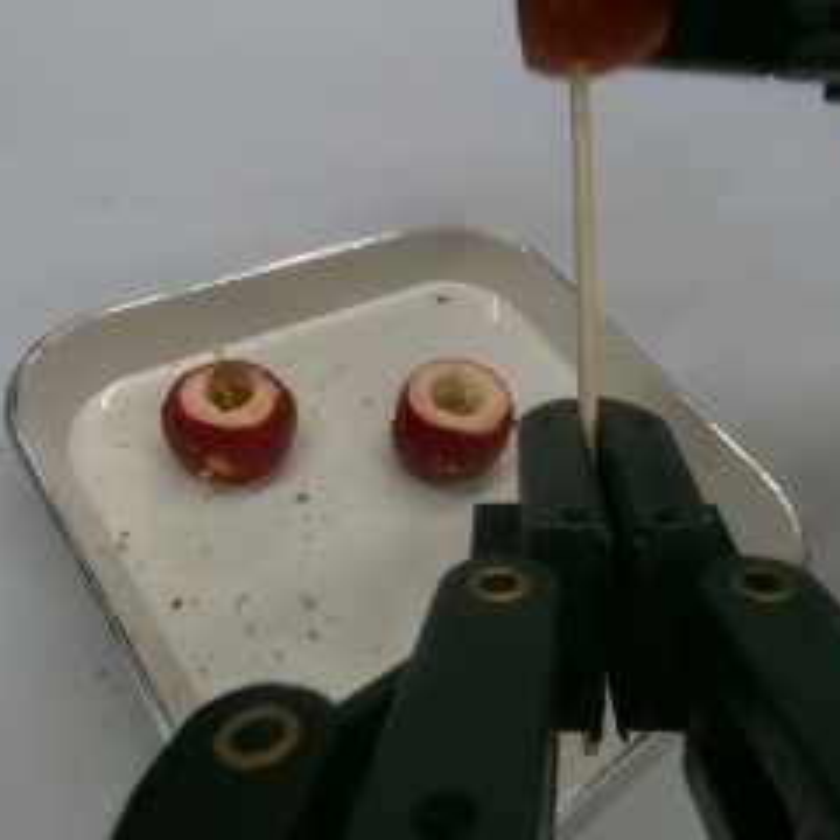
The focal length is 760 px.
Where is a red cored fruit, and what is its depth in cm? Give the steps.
Location: (232, 407)
Edges: (162, 421), (295, 421)
Size in pixels = 295 - 162 = 133 px
True size ≈ 2.9 cm
Distance = focal length * true size / size in pixels = 760 * 2.9 / 133 = 16.6 cm
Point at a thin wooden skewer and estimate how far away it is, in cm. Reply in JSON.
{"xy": [582, 68], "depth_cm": 10.2}
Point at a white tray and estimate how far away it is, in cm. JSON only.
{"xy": [264, 582], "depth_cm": 16.4}
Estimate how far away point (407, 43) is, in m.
0.359
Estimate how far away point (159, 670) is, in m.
0.144
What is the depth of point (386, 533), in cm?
18.0
